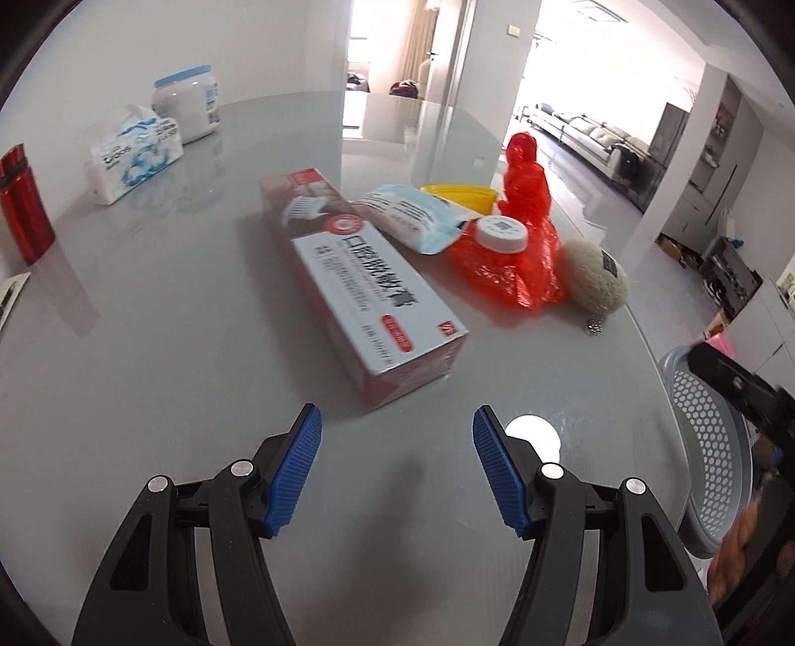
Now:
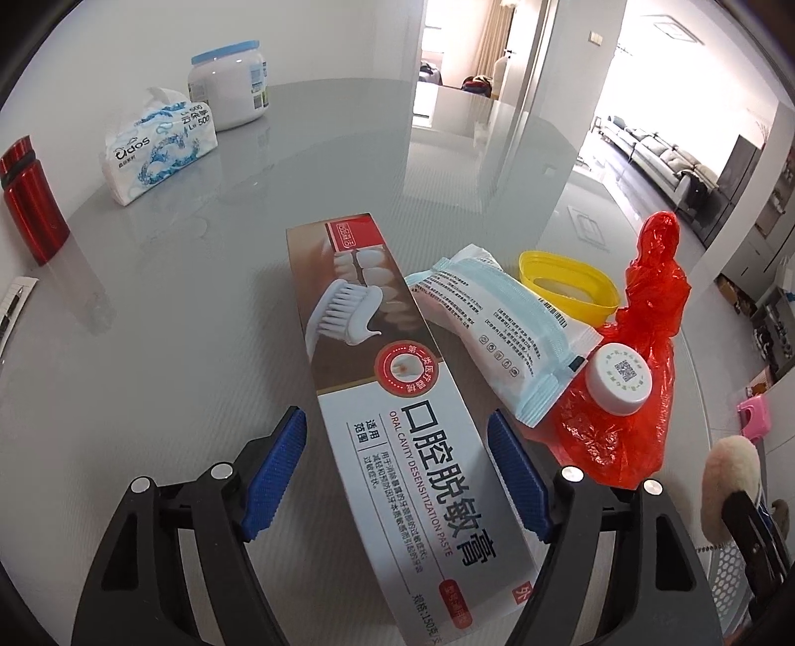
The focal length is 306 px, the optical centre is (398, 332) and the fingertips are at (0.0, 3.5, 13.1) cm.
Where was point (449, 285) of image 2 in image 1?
[370, 198]
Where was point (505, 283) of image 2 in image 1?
[409, 190]
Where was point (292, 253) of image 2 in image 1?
[265, 190]
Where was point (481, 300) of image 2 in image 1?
[391, 199]
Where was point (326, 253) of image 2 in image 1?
[288, 187]
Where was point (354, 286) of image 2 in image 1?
[307, 198]
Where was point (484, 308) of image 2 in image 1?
[392, 202]
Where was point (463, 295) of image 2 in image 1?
[379, 199]
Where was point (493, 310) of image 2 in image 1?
[398, 202]
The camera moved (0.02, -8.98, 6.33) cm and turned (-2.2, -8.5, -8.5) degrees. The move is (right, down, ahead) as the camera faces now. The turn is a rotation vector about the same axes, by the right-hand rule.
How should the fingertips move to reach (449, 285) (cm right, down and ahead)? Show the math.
Same point in image 1: (370, 198)
Lens distortion: too large to triangulate
Depth by eye ≈ 15.6 cm
Right of the camera = (x − centre x) × depth / focal length = (449 − 398) × 15.6 / 306 = 2.6 cm
Down from the camera = (y − centre y) × depth / focal length = (285 − 332) × 15.6 / 306 = -2.4 cm
Offset = (right, down, depth) − fingertips = (2.6, -2.4, 15.6) − (0.0, 3.5, 13.1) = (2.6, -5.9, 2.5) cm
Is that point where the fingertips would close? no
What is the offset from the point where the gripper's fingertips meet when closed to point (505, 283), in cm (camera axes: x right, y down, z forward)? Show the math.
Same point in image 1: (409, 190)
Lens distortion: too large to triangulate
Depth by eye ≈ 14.9 cm
Right of the camera ≈ 5.5 cm
Down from the camera ≈ -2.5 cm
Offset = (right, down, depth) − fingertips = (5.5, -2.5, 14.9) − (0.0, 3.5, 13.1) = (5.5, -6.0, 1.8) cm
Is that point where the fingertips would close? no
